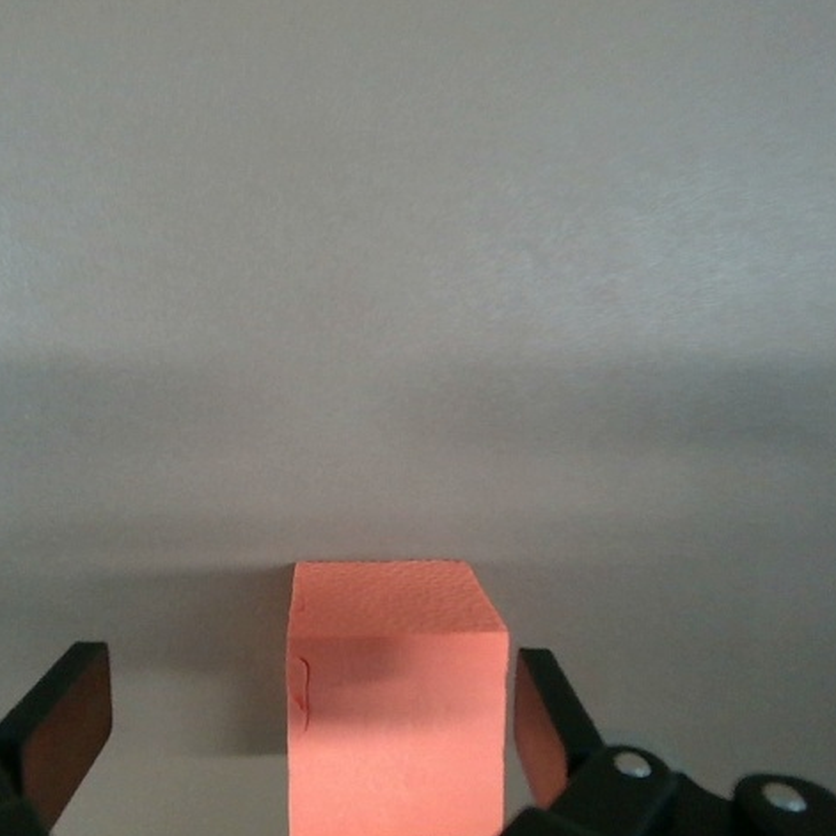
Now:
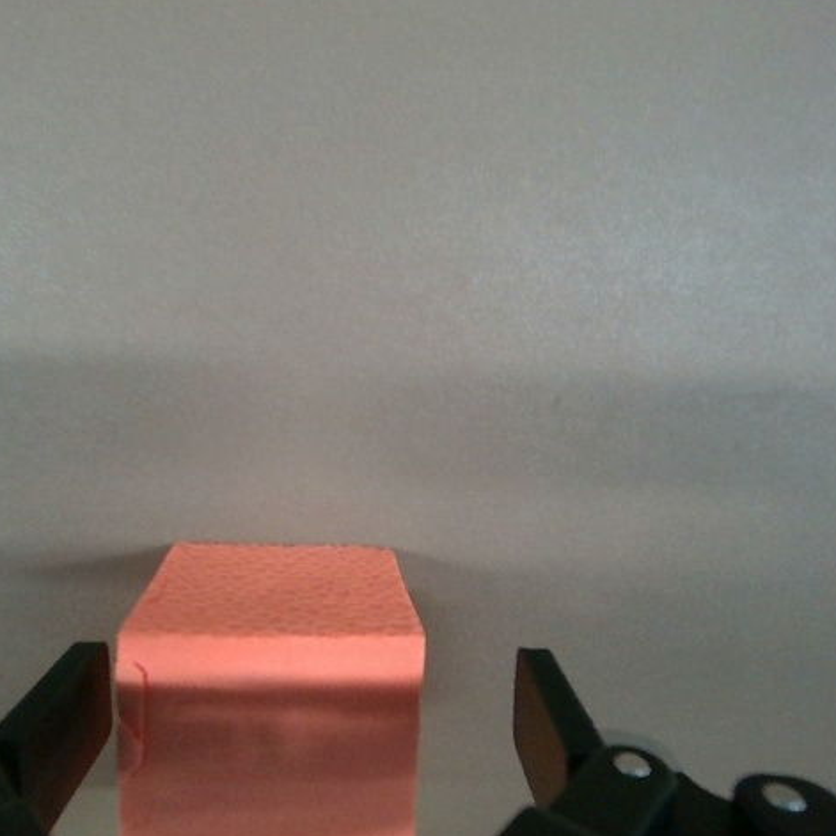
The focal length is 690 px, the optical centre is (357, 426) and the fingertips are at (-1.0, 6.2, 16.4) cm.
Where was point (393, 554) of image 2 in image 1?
[469, 566]
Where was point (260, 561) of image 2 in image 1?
[367, 575]
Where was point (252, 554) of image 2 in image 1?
[360, 570]
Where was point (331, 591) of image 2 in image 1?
[429, 599]
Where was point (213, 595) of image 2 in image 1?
[342, 604]
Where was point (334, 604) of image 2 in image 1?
[435, 608]
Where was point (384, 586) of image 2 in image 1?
[468, 593]
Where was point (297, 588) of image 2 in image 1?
[402, 596]
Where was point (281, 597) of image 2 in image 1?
[393, 604]
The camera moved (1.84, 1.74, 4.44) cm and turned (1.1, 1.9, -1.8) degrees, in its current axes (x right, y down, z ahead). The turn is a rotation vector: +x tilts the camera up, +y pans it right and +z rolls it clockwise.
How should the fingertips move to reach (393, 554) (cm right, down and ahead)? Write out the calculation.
Same point in image 1: (469, 566)
Lens distortion: small
Corrected for the turn = (469, 566) rotated by (-1.1, -1.9, 1.8) degrees = (441, 582)
Parallax in x = 441 - 393 = 48 px
Pixels from centre = 441 - 357 = 84 px
Depth = (focal length * move right - pixels from centre * move ahead) / parallax = (690 * 1.84 - 84 * 4.44) / 48 = (1269.6 - 372.96) / 48 = 896.64 / 48 = 18.7 cm
Right of the camera = (x - centre x) * depth / focal length = (393 - 357) * 18.7 / 690 = 1.0 cm
Down from the camera = (y - centre y) * depth / focal length = (554 - 426) * 18.7 / 690 = 3.5 cm
Offset = (right, down, depth) - fingertips = (1.0, 3.5, 18.7) - (-1.0, 6.2, 16.4) = (2.0, -2.7, 2.3) cm
If I closed now, would that point be between the fingertips? no
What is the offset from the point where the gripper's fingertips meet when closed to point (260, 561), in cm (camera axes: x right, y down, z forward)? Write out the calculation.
Same point in image 1: (367, 575)
Lens distortion: small
Corrected for the turn = (367, 575) rotated by (-1.1, -1.9, 1.8) degrees = (339, 589)
Parallax in x = 339 - 260 = 79 px
Pixels from centre = 339 - 357 = -18 px
Depth = (focal length * move right - pixels from centre * move ahead) / parallax = (690 * 1.84 - (-18) * 4.44) / 79 = (1269.6 - (-79.92)) / 79 = 1349.52 / 79 = 17.1 cm
Right of the camera = (x - centre x) * depth / focal length = (260 - 357) * 17.1 / 690 = -2.4 cm
Down from the camera = (y - centre y) * depth / focal length = (561 - 426) * 17.1 / 690 = 3.3 cm
Offset = (right, down, depth) - fingertips = (-2.4, 3.3, 17.1) - (-1.0, 6.2, 16.4) = (-1.4, -2.9, 0.7) cm
If I closed now, would that point be between the fingertips? no
